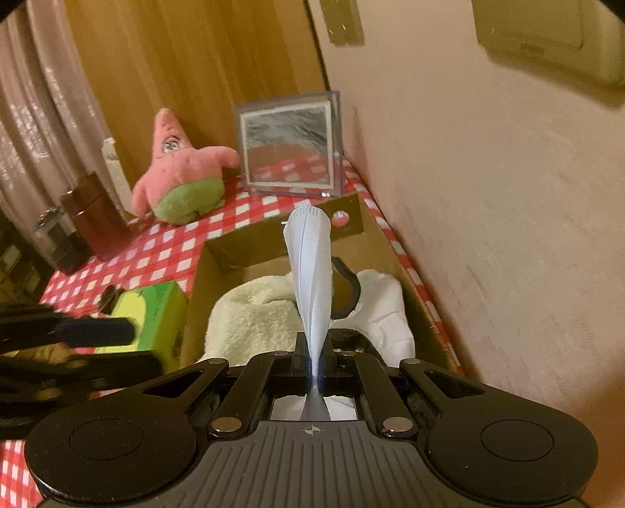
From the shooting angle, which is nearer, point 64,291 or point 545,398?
point 545,398

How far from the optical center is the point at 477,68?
11.5 cm

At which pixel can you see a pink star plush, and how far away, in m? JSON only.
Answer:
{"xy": [180, 176], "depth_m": 0.498}

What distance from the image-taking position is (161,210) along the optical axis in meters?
0.531

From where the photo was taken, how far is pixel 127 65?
16.66 inches

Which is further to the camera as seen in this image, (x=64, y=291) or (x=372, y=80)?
(x=64, y=291)

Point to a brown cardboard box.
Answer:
[375, 250]

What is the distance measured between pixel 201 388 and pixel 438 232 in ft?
0.820

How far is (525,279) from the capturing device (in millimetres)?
139

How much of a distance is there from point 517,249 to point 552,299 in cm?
3.9

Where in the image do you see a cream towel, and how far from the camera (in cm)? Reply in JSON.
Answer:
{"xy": [250, 317], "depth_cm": 24.6}

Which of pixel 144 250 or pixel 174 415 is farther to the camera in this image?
pixel 144 250

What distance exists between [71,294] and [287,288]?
1.967 feet

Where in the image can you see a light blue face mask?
[311,266]

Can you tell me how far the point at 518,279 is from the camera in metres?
0.147

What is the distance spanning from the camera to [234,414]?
0.211 ft

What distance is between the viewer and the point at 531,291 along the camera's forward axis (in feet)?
0.442

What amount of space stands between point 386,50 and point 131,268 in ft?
1.882

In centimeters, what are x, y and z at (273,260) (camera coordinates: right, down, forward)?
(-5.6, -1.3, 41.8)

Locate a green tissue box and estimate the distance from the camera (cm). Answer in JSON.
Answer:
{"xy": [152, 313], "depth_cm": 27.9}

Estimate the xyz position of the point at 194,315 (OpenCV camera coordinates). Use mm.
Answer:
(-126, 48, 290)

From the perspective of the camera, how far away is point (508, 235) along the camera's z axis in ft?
0.487
